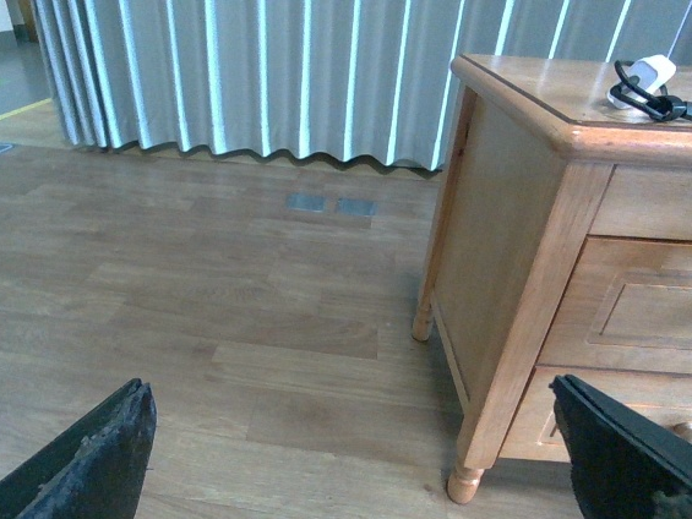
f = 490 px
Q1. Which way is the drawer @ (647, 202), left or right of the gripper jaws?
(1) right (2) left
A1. 1

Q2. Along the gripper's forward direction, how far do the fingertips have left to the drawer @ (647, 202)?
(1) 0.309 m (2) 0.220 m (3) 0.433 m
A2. 1

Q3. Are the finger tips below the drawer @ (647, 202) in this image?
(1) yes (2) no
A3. 1

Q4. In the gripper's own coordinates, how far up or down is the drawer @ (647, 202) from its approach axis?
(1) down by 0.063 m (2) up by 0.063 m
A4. 1

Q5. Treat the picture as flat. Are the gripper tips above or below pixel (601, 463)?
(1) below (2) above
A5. 2

